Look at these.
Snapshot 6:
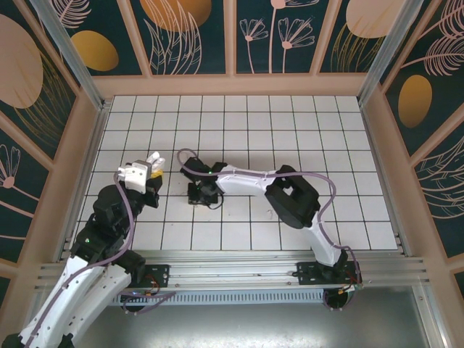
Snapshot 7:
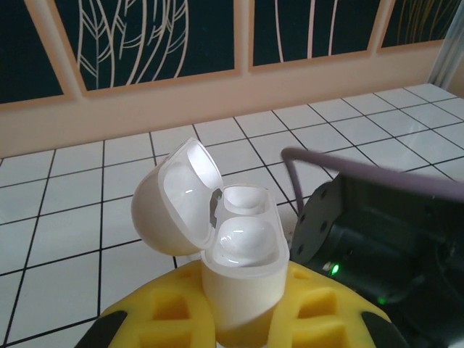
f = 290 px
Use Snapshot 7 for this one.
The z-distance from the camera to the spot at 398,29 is 70.6 cm.
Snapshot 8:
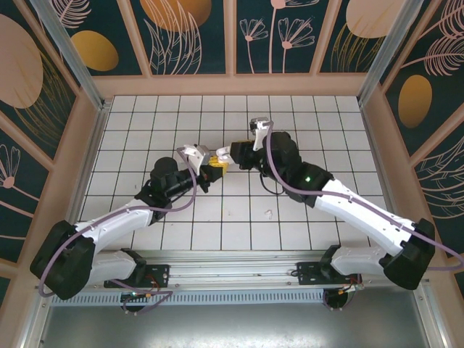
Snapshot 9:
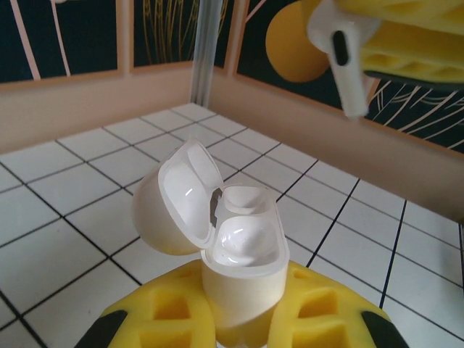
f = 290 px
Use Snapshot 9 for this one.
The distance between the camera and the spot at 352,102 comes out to 7.3 cm.
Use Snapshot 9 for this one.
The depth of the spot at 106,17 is 53.9 cm.
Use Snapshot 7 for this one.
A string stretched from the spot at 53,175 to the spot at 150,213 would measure 57.8 cm.
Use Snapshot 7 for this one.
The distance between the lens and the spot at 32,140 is 58.5 cm.
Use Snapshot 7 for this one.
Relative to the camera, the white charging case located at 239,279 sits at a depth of 6.1 cm.
